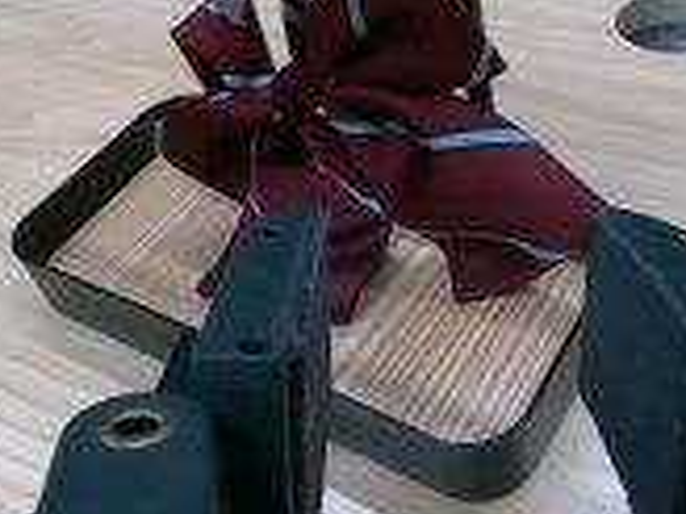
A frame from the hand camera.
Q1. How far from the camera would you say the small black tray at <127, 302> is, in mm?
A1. The small black tray at <127, 302> sits 290 millimeters from the camera.

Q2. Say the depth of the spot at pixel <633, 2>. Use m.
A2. The estimated depth of the spot at pixel <633, 2> from the camera is 0.407 meters.

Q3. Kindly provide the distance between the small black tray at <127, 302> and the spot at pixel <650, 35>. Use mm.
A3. The small black tray at <127, 302> and the spot at pixel <650, 35> are 263 millimeters apart.

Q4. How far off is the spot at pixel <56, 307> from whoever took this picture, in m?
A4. Relative to the camera, the spot at pixel <56, 307> sits at a depth of 0.333 meters.

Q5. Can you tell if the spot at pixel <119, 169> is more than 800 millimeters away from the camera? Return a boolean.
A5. false

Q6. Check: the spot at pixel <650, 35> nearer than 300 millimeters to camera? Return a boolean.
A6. false

